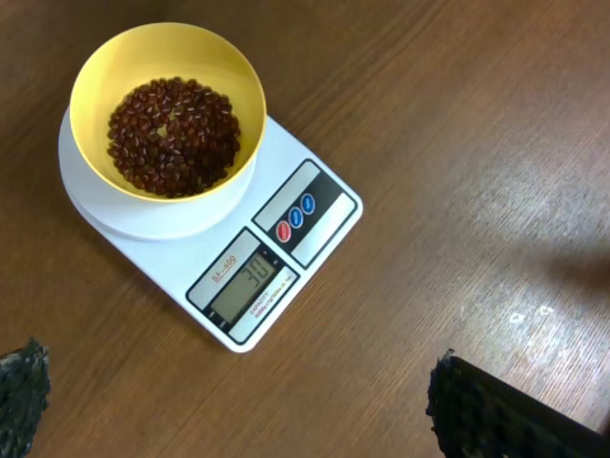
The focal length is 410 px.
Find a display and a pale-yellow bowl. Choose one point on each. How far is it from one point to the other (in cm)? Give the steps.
Display: pixel (258, 271), depth ≈ 30.5 cm
Pale-yellow bowl: pixel (167, 50), depth ≈ 28.2 cm
Difference across the image ≈ 16.6 cm
Depth difference = 30.5 - 28.2 = 2.3 cm
Straight-line distance = √(difference across the image² + depth difference²) = √(16.6² + 2.3²) = 16.8 cm
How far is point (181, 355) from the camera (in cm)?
30.7
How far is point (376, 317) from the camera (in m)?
0.323
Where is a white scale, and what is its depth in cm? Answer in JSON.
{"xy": [233, 248], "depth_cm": 30.3}
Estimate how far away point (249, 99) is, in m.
0.276
